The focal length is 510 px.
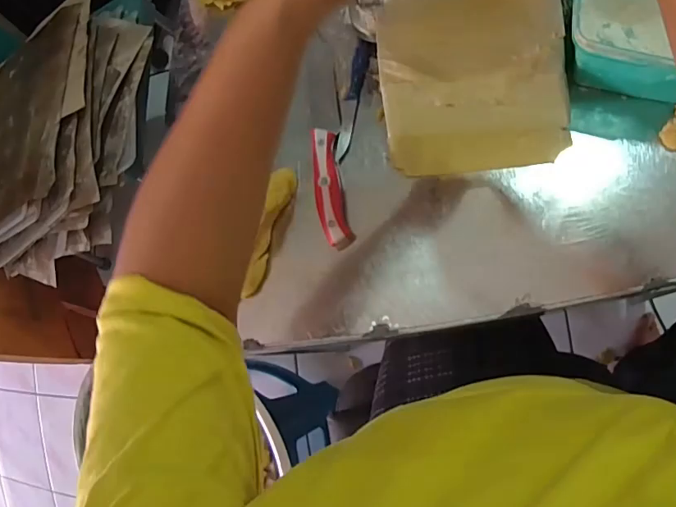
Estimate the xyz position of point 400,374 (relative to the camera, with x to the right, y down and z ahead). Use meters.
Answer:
(0.064, 0.131, 0.533)

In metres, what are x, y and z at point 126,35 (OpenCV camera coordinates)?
(-0.419, -0.379, 0.823)

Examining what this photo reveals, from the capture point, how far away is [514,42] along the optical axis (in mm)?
410

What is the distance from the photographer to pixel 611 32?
43.7cm

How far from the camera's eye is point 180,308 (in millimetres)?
281

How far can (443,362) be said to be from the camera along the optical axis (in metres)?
0.516

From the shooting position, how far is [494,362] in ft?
1.716

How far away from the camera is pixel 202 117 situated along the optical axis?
0.254 meters

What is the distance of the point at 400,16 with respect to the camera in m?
0.431

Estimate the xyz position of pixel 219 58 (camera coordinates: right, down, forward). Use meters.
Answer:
(-0.067, -0.099, 0.248)

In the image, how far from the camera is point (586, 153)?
60.45 inches

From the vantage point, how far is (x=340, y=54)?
0.506 meters
